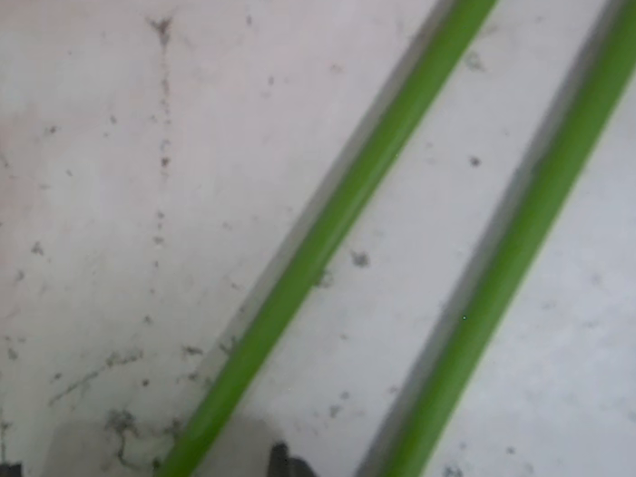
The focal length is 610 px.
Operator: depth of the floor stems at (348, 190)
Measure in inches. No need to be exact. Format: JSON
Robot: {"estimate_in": 4}
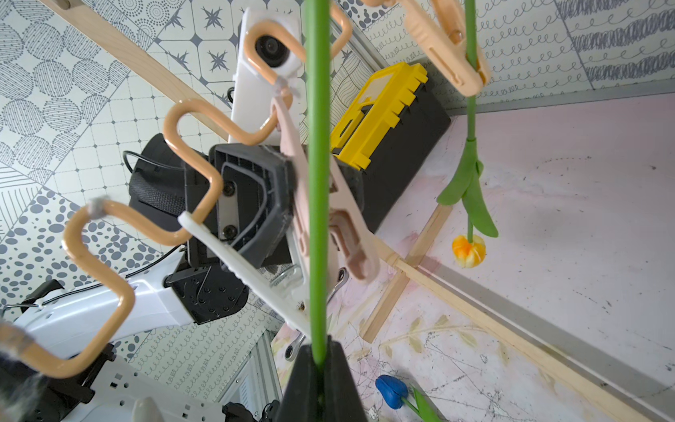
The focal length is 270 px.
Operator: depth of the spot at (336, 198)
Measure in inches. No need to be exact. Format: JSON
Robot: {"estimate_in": 4}
